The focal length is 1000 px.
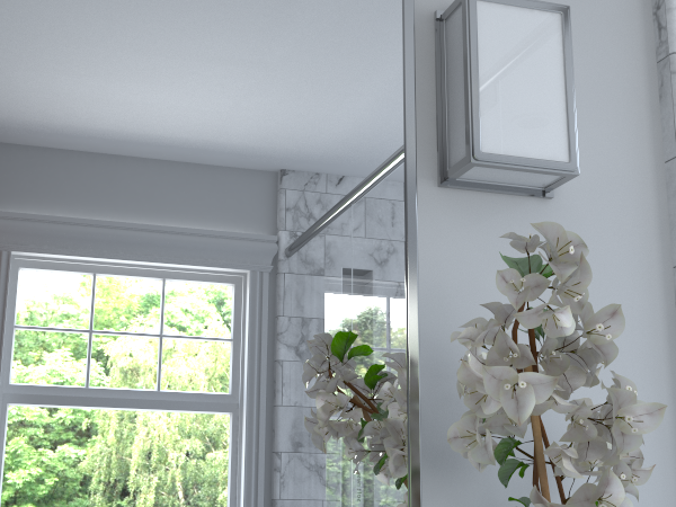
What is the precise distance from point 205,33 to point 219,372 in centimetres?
45

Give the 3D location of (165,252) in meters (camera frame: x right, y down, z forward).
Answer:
(-0.21, 0.00, 1.22)

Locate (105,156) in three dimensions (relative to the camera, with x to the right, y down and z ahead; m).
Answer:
(-0.29, -0.12, 1.22)

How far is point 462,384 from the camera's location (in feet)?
3.40

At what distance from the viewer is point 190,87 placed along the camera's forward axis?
128cm

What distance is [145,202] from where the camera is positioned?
48.3 inches

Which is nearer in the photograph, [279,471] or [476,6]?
[279,471]

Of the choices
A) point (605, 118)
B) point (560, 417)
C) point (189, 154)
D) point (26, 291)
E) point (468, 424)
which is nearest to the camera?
point (468, 424)

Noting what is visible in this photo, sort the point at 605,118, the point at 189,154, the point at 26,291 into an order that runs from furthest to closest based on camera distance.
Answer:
the point at 605,118 → the point at 189,154 → the point at 26,291

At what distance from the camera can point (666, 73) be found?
154cm

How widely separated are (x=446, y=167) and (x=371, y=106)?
5.3 inches

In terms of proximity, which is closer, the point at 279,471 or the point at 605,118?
the point at 279,471

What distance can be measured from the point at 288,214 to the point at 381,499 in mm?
375

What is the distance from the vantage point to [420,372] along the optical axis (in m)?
1.32

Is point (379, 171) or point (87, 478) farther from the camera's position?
point (379, 171)

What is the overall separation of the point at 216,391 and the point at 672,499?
66cm

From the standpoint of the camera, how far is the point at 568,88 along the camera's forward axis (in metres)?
1.39

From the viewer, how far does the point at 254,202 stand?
4.17 feet

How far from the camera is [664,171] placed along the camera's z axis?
1519mm

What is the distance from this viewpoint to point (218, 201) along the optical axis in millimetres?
1257

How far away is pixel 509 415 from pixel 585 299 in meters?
0.14

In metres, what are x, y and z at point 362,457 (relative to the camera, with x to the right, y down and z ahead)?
(0.03, 0.25, 1.24)

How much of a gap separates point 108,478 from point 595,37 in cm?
96
